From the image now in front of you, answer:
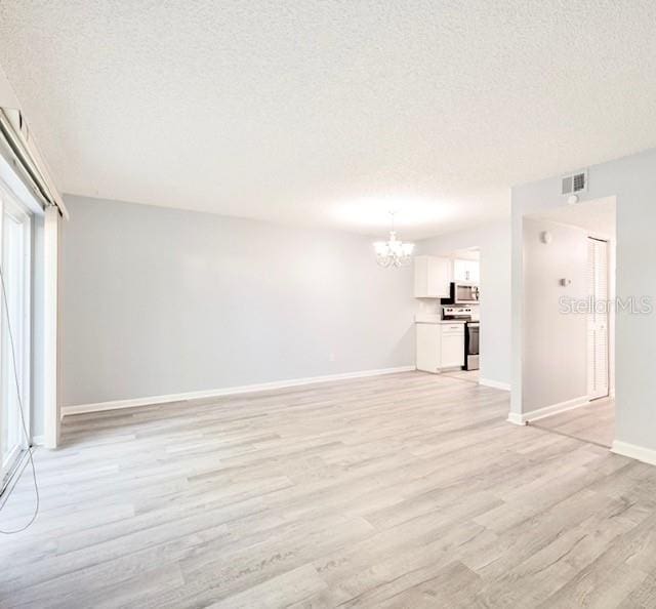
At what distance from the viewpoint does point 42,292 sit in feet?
10.2

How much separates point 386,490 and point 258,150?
2652mm

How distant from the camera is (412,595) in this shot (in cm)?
148

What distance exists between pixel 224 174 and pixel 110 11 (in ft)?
6.10

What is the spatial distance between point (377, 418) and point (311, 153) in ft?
8.88

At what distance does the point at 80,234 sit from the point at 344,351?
394cm

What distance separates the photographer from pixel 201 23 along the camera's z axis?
1.54 meters

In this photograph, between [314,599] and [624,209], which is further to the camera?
[624,209]

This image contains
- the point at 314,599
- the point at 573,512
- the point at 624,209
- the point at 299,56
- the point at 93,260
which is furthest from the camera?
the point at 93,260

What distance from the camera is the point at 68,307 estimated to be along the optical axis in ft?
13.0

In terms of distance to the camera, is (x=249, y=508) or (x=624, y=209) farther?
(x=624, y=209)

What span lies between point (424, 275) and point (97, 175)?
507cm

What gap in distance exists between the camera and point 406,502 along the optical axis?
85.8 inches

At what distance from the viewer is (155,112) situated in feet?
7.40

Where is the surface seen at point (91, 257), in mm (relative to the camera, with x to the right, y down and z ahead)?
(-2727, -538, 4086)

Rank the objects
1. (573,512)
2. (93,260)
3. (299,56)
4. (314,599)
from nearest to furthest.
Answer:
(314,599) → (299,56) → (573,512) → (93,260)

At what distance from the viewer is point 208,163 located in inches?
121

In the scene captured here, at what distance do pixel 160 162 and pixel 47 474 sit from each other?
2588 mm

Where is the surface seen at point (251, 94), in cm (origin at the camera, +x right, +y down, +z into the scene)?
(-44, -122, 206)

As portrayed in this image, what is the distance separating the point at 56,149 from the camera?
283cm

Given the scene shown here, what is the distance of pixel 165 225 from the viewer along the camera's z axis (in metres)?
4.48

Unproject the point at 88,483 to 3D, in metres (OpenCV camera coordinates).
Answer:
(-1.66, 1.24, 2.46)
